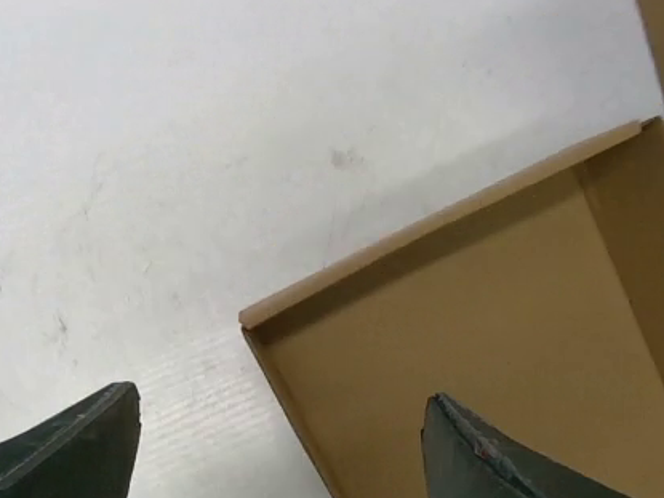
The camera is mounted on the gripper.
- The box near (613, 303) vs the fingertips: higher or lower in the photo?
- The box near (613, 303) is higher in the photo.
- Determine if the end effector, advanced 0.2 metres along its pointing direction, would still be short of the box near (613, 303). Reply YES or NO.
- NO
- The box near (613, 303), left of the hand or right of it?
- Right, as far as I can tell.
